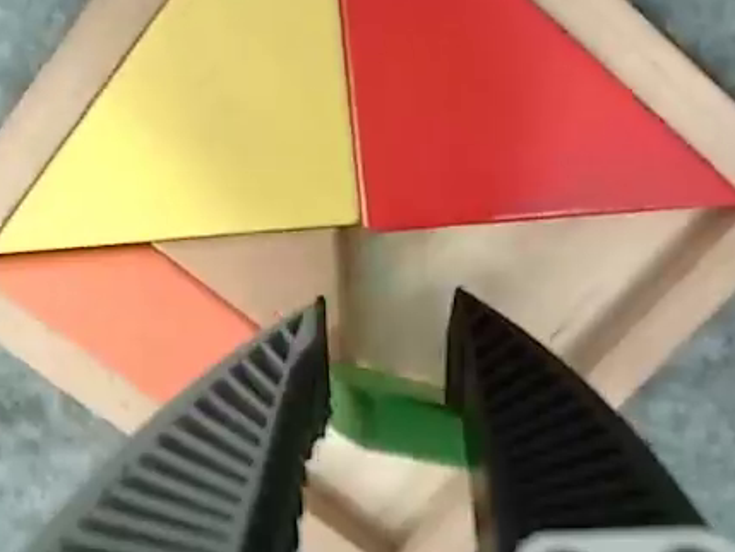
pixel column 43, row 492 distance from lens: 6.6 in
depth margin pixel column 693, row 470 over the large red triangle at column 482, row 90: 1.5 in
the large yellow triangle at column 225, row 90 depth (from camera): 5.1 in
